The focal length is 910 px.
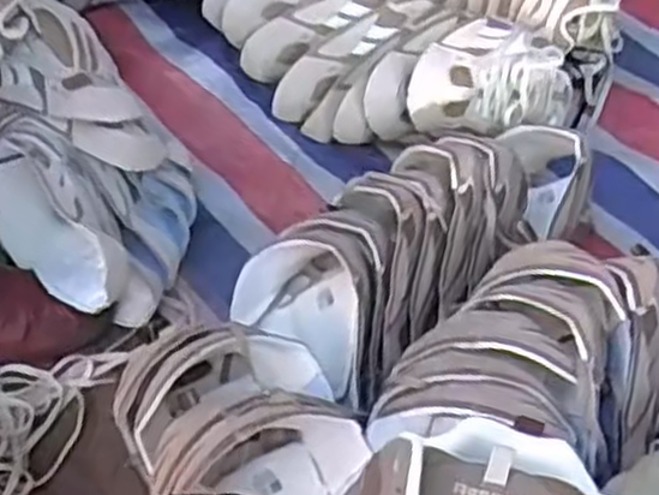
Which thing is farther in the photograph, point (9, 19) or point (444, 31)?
point (444, 31)

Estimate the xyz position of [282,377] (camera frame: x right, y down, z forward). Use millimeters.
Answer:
(-43, 119, 829)

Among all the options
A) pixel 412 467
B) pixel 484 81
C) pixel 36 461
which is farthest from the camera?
pixel 484 81

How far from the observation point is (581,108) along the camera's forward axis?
1149 millimetres

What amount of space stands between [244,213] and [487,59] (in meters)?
0.319

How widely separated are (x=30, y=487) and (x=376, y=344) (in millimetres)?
342

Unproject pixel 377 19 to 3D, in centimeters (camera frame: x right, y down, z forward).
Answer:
(5.5, -26.0, 103.9)

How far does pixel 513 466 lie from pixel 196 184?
63.5 centimetres

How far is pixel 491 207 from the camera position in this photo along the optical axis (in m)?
0.919

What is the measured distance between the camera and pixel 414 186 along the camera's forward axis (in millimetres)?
890

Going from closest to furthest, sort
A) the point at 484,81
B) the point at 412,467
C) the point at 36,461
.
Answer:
the point at 412,467 → the point at 36,461 → the point at 484,81

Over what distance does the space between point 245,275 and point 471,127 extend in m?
0.307

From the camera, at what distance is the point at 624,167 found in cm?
111.0

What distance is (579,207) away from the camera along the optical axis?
0.955 meters

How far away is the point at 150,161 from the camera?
0.945m

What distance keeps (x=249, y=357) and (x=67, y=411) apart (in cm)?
21.0

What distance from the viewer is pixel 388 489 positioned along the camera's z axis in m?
0.427

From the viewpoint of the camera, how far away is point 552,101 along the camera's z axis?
1.055 metres

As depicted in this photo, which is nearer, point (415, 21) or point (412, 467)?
point (412, 467)

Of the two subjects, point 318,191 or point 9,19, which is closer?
point 9,19

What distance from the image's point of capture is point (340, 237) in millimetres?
874

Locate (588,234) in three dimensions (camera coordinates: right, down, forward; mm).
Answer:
(284, -14, 1003)

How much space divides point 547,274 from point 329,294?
0.716 feet
